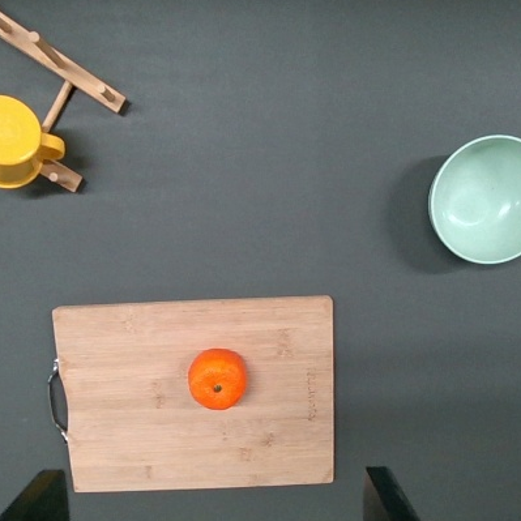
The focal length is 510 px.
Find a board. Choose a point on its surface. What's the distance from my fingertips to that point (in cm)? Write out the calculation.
Where the fingertips would meet: pixel (217, 501), depth ≈ 16.4 cm
Board: pixel (128, 396), depth ≈ 61.5 cm
Forward = object depth - fingertip depth = 61.5 - 16.4 = 45.1 cm
Right of the fingertips ≈ -13.7 cm
Down from the fingertips ≈ 4.3 cm
Total distance = √(forward² + right² + down²) = √(45.1² + (-13.7)² + 4.3²) = 47.3 cm
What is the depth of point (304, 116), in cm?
56.8
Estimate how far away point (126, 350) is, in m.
0.604
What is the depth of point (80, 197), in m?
0.582
